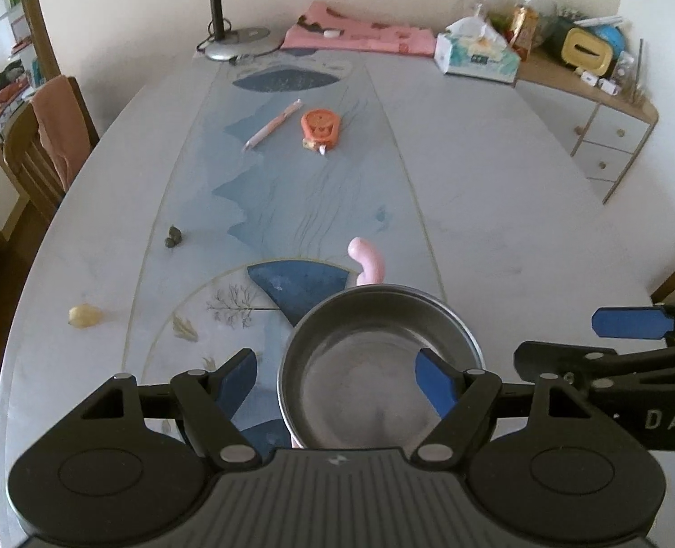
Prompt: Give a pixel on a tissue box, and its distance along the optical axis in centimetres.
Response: 476,53, 51.6 cm

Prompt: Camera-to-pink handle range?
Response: Roughly 22.9 cm

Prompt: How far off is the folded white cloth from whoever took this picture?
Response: Not in this picture

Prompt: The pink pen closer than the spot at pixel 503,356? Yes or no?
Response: No

